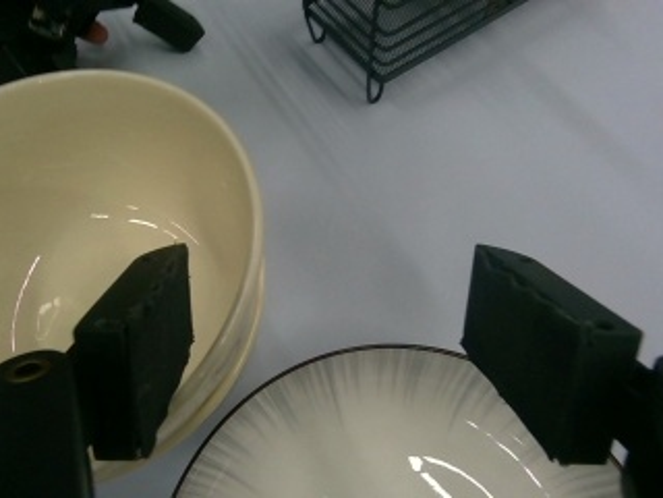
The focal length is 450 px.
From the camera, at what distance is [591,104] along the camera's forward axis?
293mm

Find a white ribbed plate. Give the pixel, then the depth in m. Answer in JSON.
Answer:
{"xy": [367, 436], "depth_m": 0.194}

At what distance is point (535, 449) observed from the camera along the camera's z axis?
18.6cm

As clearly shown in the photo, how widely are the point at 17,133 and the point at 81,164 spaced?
2.4 cm

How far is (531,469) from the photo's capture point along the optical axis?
0.615 ft

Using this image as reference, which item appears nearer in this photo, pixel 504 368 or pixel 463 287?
pixel 504 368

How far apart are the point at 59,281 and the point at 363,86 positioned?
212 mm

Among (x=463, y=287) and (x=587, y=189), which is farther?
(x=587, y=189)

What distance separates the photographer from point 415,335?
9.01 inches

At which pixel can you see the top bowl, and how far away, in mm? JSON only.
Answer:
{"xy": [7, 239], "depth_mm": 163}

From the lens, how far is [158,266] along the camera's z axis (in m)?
0.086

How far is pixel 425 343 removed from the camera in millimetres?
227

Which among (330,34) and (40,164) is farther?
(330,34)

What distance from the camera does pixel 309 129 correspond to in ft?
0.908

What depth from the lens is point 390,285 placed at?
0.239 meters

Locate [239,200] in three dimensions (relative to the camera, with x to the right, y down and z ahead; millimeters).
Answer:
(-32, -17, 151)

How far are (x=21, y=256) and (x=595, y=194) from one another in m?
0.291

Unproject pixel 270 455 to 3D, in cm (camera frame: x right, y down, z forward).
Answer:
(-2.5, 8.5, 18.4)

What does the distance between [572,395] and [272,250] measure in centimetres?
18.2
